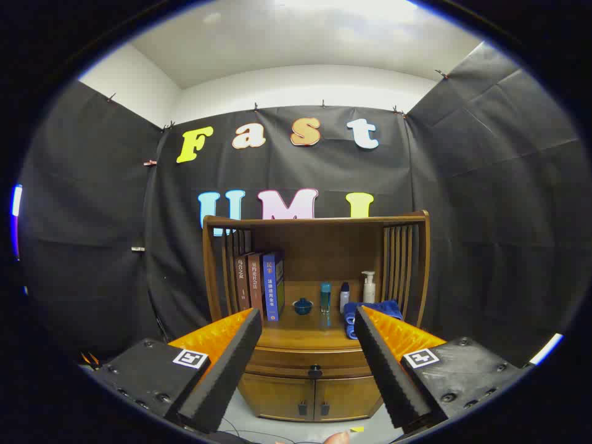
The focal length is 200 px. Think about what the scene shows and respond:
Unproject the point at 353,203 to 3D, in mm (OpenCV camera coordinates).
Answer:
(324, -120, 1106)

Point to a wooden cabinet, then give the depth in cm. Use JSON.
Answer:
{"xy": [314, 345], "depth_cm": 44.5}

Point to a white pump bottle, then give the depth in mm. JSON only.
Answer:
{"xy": [368, 287], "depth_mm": 657}

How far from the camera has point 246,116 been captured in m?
1.280

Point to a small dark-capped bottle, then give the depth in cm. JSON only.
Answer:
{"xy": [345, 296], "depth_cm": 65.6}

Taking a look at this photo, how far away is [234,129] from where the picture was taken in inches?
49.63

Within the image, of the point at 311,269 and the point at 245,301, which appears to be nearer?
the point at 245,301

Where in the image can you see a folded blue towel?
(388,309)

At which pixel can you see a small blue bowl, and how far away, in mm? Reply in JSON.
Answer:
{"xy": [303, 306], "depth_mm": 661}

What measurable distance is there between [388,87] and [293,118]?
3.390ft

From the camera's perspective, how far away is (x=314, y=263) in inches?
30.68

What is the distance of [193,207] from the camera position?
1187 mm

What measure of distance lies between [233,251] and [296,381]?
0.514 meters

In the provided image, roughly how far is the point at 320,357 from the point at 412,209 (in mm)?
1042

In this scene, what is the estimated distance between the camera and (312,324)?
0.582 m

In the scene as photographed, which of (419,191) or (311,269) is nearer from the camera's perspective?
(311,269)

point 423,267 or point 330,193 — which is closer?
point 423,267

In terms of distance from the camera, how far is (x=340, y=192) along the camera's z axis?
44.24 inches

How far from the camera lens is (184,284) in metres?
1.133

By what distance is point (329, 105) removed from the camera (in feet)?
4.229

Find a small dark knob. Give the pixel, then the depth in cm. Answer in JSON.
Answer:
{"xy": [314, 370], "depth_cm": 40.4}

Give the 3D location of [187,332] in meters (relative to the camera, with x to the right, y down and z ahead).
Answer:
(-0.809, 0.892, 1.093)

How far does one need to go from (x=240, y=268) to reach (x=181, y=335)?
113.3 centimetres
